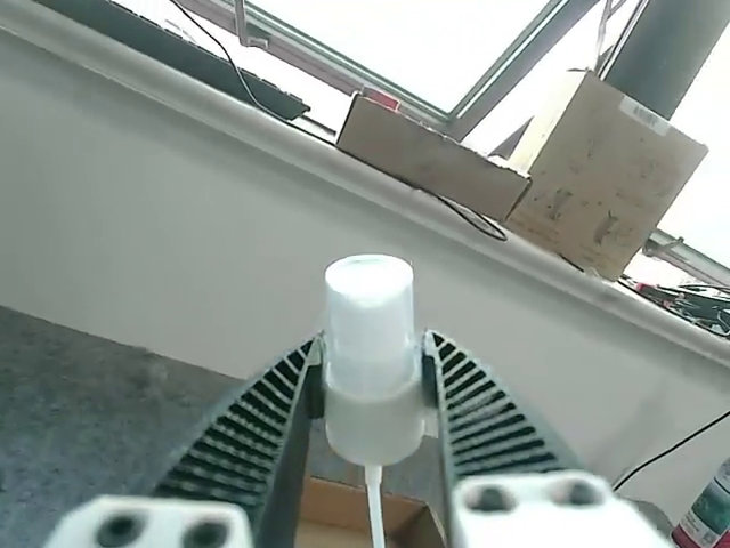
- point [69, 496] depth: 33.7 centimeters.
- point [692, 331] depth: 61.8 centimeters.
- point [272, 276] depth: 51.5 centimeters.
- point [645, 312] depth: 59.4 centimeters.
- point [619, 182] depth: 55.7 centimeters.
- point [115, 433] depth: 40.2 centimeters.
